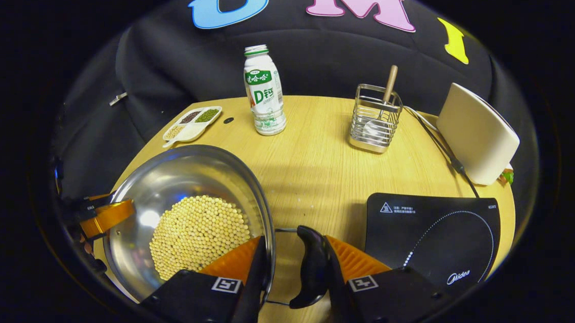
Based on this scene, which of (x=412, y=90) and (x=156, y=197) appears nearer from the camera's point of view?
(x=156, y=197)

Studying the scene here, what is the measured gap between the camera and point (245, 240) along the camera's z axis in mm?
161

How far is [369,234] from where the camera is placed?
0.408ft

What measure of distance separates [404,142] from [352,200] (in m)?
0.208

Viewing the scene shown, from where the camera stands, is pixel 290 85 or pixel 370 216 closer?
pixel 370 216

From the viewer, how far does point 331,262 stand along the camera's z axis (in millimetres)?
81

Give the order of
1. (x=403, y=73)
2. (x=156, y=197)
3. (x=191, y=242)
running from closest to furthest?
(x=191, y=242) → (x=156, y=197) → (x=403, y=73)

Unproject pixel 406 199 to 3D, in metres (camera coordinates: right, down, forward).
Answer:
(0.131, 0.046, 0.141)

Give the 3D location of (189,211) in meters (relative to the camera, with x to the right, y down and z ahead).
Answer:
(-0.143, 0.081, 0.197)

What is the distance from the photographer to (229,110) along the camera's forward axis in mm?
458

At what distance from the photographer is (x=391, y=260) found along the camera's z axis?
0.326 ft

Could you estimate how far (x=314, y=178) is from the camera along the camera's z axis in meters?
0.245

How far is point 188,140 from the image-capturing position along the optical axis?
35.0 cm

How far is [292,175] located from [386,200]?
0.482 ft

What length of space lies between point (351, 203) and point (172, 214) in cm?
26.7

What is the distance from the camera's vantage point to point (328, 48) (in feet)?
1.366

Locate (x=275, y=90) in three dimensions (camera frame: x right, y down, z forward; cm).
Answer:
(-2.2, -14.7, 27.2)

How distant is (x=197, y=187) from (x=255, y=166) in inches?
4.20

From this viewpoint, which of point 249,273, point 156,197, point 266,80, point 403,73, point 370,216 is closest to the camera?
point 249,273

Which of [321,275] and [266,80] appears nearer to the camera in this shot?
[321,275]

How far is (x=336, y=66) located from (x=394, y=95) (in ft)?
1.086

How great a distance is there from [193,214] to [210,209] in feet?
0.103

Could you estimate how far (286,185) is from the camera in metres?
0.241
